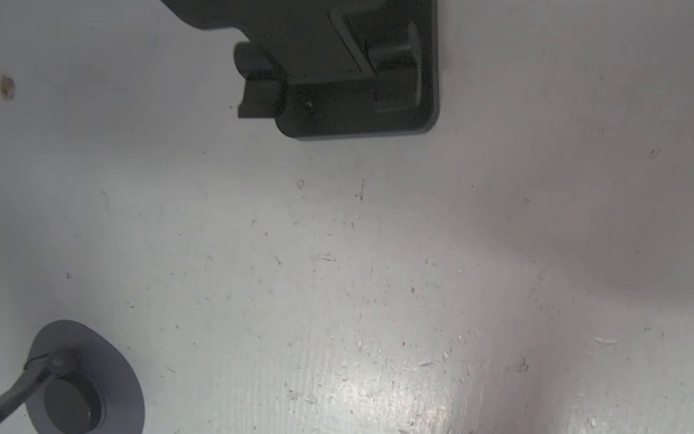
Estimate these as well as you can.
The distance from the camera to the spot at column 191, row 317 exceeds that to the spot at column 415, row 107 by 2.5 in.
The distance from the camera to the spot at column 169, row 266 exceeds that to the spot at column 439, row 210 by 2.6 in.
The spot at column 583, row 140 sits 5.7 in from the camera.
The 3D distance between the spot at column 583, row 140 and the spot at column 415, row 107 comes to 2.5 in.
Relative to the camera, the spot at column 472, row 275 sits at a depth of 6.5 in.
